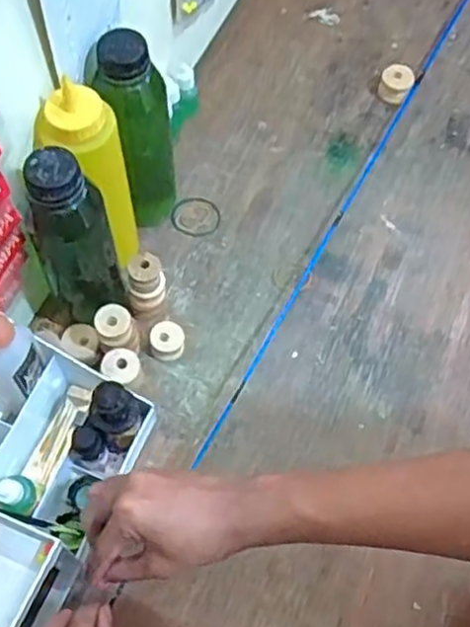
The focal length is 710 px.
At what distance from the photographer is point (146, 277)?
2.027 feet

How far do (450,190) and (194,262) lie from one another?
0.276 metres

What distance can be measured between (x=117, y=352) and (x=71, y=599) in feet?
0.679

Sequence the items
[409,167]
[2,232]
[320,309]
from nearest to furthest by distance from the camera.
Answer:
[2,232] < [320,309] < [409,167]

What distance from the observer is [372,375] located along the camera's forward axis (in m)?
0.655

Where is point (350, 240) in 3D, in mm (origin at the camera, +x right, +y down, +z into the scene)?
(112, -70, 721)

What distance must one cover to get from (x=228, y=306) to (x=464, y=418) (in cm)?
23.6

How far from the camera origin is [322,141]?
78.1 cm

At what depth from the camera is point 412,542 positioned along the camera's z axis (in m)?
0.418

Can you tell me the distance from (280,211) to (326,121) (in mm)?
126

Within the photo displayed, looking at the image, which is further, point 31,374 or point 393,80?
point 393,80

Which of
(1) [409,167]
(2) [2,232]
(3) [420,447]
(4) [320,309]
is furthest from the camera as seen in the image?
(1) [409,167]

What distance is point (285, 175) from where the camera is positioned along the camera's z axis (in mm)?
759

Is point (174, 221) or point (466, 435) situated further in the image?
point (174, 221)

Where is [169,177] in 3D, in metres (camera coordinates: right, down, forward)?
(-0.065, -0.130, 0.707)

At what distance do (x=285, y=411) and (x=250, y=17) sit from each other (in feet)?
1.575

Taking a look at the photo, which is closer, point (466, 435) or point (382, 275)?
point (466, 435)

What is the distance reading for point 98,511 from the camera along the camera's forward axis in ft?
1.566

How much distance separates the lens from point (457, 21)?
0.855m

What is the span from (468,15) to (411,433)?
0.512 meters

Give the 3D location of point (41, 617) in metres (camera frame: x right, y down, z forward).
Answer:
(-0.153, 0.241, 0.534)

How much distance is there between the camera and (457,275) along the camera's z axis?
0.712 meters

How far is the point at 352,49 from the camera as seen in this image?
84.4cm
